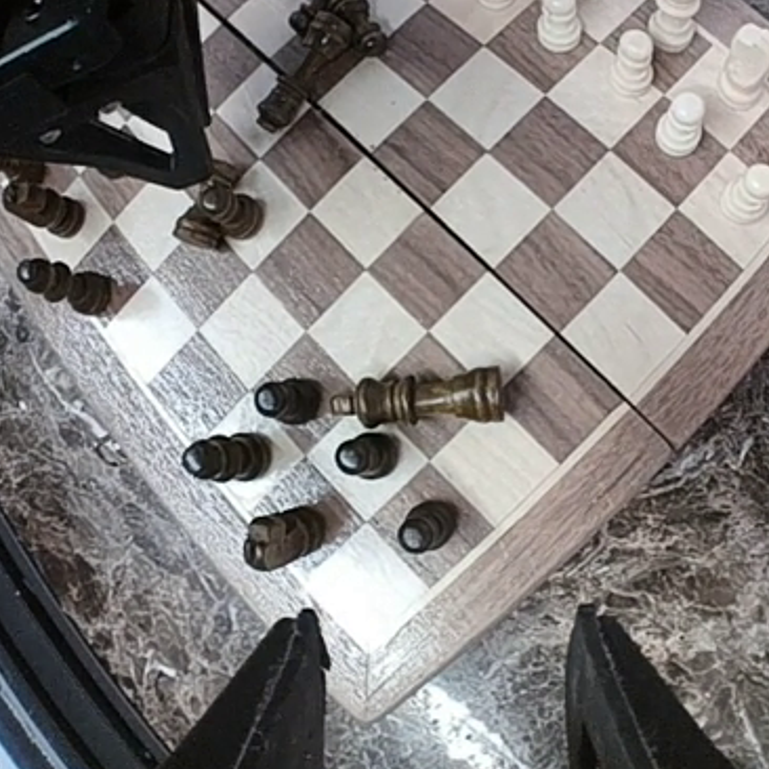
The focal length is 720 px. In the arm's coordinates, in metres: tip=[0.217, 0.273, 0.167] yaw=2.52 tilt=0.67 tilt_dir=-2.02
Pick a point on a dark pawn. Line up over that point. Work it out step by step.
Dark pawn: at (431, 524)
Going straight down, the gripper lands at: (501, 533)
Error right in the picture ≈ -0.021 m
Error up in the picture ≈ 0.005 m
Picture right, in the arm's axes = (cos(yaw), sin(yaw)) = (cos(2.52), sin(2.52)) = (-0.813, 0.582)
Picture up, in the arm's axes = (-sin(yaw), cos(yaw)) = (-0.582, -0.813)
Move = error right · picture right + error up · picture up = -0.021 · (-0.813, 0.582) + 0.005 · (-0.582, -0.813) = (0.014, -0.016) m
Target = tip + move = (0.217, 0.273) + (0.014, -0.016) = (0.231, 0.257) m
Distance to move = √(0.014² + (-0.016)²) = 0.021 m
Lined up already (within 0.02 m)? 0.021 ≥ 0.02, so no
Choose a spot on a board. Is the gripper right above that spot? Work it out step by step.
Board: at (477, 209)
Going straight down, the gripper lands at: (501, 533)
Error right in the picture ≈ -0.006 m
Error up in the picture ≈ 0.109 m
Picture right, in the arm's axes = (cos(yaw), sin(yaw)) = (cos(2.52), sin(2.52)) = (-0.813, 0.582)
Picture up, in the arm's axes = (-sin(yaw), cos(yaw)) = (-0.582, -0.813)
Move = error right · picture right + error up · picture up = -0.006 · (-0.813, 0.582) + 0.109 · (-0.582, -0.813) = (-0.059, -0.092) m
Target = tip + move = (0.217, 0.273) + (-0.059, -0.092) = (0.158, 0.181) m
Distance to move = √((-0.059)² + (-0.092)²) = 0.109 m
Lined up (within 0.02 m)? 0.109 ≥ 0.02, so no
